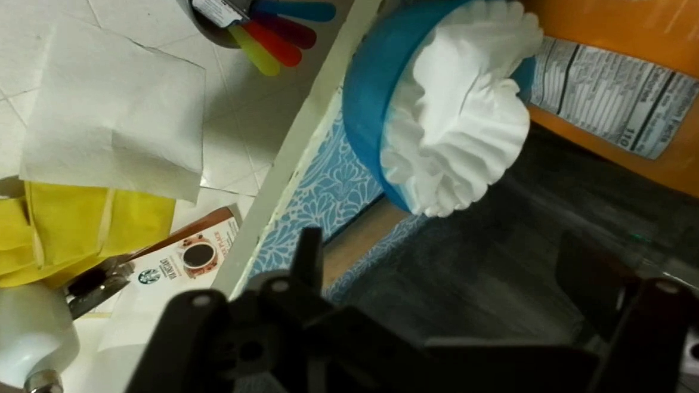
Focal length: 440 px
How far back from the lens is the spot at (327, 62) in cm? Round it. Answer: Roughly 24 cm.
What is the distance between the spot at (429, 121) and the spot at (661, 18), measured point to point in cm? Round it. Answer: Roughly 12 cm.
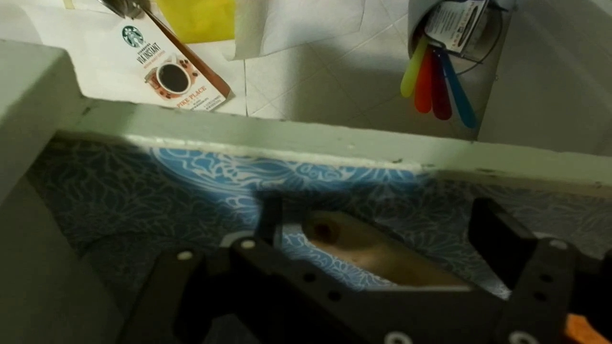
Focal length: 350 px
How far back from the lens is the spot at (562, 322) in cm? Round it. Answer: Roughly 7 cm.
What is the distance between the spot at (351, 132) and the spot at (123, 237), measured point to point in cm? Round it. Answer: Roughly 13 cm.
